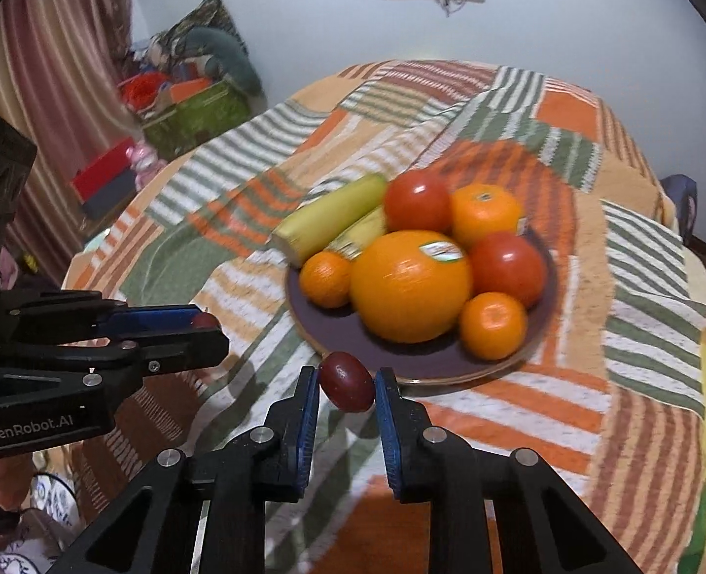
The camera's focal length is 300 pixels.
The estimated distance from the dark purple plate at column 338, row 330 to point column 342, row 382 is 2.9 inches.
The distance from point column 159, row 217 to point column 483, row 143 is 16.3 inches.
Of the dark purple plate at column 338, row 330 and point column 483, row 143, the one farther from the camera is point column 483, row 143.
